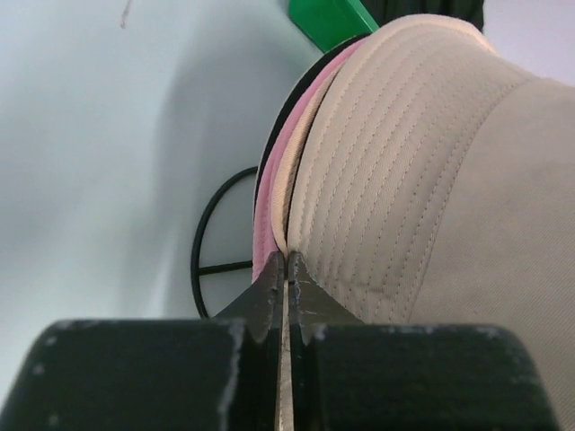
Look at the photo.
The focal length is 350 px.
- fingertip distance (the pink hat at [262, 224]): 1.8 cm
